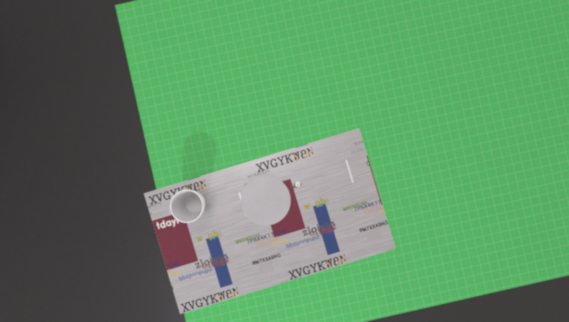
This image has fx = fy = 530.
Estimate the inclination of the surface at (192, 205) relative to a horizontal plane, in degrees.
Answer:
0
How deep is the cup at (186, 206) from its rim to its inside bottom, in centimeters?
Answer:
8.7
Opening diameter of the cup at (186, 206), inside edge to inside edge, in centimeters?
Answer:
5.7
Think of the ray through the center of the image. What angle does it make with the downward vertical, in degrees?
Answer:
1
